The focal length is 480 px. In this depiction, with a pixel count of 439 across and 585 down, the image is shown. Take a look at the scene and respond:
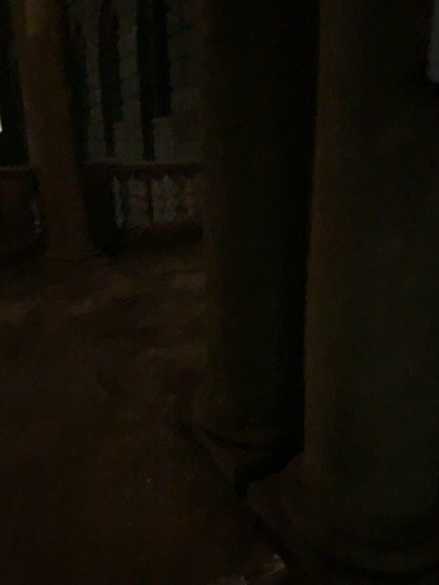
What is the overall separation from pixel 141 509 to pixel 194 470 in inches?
11.1

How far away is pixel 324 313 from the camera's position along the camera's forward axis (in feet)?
4.26

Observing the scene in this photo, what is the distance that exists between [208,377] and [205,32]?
1.30 m

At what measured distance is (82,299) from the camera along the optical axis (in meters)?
4.22

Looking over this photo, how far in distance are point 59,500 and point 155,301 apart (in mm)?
2359

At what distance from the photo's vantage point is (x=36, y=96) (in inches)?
178

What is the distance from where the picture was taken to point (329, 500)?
1.43 m

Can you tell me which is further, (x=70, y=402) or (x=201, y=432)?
(x=70, y=402)

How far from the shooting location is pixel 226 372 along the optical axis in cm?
193

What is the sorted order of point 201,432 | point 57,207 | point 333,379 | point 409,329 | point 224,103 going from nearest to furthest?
1. point 409,329
2. point 333,379
3. point 224,103
4. point 201,432
5. point 57,207

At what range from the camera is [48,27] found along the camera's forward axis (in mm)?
4414

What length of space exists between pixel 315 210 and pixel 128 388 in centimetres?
175

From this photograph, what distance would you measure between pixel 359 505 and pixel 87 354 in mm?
2144

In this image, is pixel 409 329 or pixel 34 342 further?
pixel 34 342

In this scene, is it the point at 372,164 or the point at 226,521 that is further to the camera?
the point at 226,521

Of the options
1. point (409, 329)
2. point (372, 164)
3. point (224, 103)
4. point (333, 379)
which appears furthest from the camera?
point (224, 103)

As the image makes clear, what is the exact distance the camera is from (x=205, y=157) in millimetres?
1761

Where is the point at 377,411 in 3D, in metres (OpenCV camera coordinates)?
(0.42, 0.33, 1.29)

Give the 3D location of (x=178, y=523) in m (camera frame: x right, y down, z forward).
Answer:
(-0.14, 0.84, 1.72)

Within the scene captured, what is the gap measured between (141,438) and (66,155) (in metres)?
3.42

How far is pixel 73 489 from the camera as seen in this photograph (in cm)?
189

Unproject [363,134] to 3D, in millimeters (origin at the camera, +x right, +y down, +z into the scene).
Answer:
(334, -349, 1115)

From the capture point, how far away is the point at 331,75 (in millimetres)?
1136
